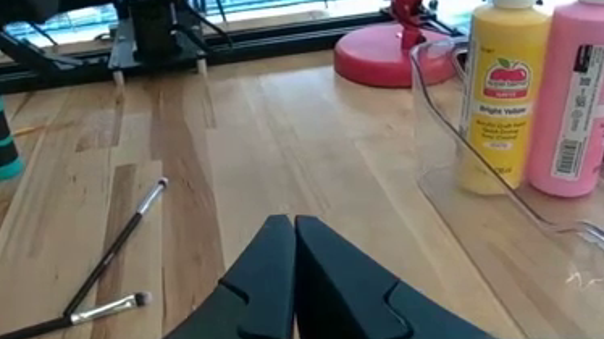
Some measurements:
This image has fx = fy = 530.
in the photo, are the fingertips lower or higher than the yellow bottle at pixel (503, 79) lower
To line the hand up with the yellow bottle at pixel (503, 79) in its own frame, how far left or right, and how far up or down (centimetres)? right: 16; down: 3
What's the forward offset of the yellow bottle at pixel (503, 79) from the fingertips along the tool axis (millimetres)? 251
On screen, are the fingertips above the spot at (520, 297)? yes
